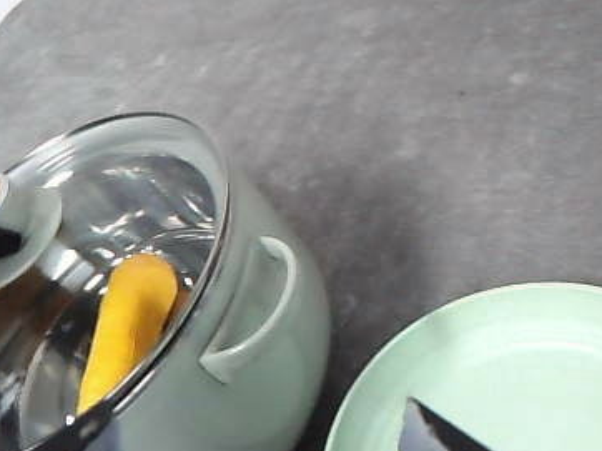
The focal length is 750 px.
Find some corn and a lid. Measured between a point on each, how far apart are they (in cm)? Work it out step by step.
Corn: pixel (130, 322), depth: about 44.4 cm
Lid: pixel (115, 195), depth: about 50.8 cm
Offset in the image plane: about 8.5 cm
Depth offset = 50.8 - 44.4 = 6.4 cm
Total distance = sqrt(offset in the image plane^2 + depth offset^2) = sqrt(8.5^2 + 6.4^2) = 10.6 cm
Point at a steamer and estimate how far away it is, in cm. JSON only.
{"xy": [250, 378], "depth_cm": 36.6}
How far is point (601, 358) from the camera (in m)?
0.369
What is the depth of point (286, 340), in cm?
37.4
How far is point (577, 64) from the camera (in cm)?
49.9
